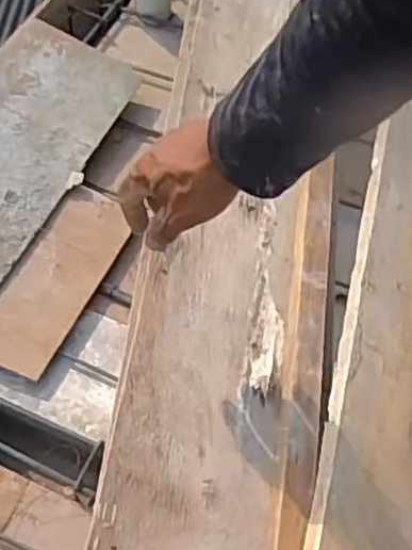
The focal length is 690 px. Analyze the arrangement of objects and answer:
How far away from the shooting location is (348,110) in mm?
434

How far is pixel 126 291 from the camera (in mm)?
975

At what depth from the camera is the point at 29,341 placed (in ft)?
2.909

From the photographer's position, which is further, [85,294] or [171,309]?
[85,294]

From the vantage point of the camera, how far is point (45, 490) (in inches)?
31.85

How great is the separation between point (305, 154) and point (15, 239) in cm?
58.8

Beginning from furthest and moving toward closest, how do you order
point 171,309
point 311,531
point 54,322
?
point 54,322
point 171,309
point 311,531

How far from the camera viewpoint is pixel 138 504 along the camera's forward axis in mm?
627

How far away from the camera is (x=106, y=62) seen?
115.8 centimetres

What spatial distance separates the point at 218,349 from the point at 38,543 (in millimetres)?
318

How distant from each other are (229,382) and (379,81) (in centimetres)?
39.3

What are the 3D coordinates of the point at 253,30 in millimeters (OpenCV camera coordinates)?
(63, -346, 1043)

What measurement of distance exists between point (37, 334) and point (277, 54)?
1.862 ft

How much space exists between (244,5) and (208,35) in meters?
0.102

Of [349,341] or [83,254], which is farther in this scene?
[83,254]

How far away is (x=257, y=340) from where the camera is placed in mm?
757

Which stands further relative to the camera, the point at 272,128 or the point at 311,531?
the point at 311,531

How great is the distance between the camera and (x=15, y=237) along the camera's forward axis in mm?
956

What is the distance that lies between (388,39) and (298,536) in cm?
44.6

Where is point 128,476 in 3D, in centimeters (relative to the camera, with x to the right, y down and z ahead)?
(-7.4, 19.1, 63.4)

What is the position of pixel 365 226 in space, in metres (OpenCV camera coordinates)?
(0.187, -0.055, 0.862)

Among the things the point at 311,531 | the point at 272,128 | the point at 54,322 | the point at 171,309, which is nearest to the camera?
the point at 272,128

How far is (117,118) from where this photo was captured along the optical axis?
1105 mm
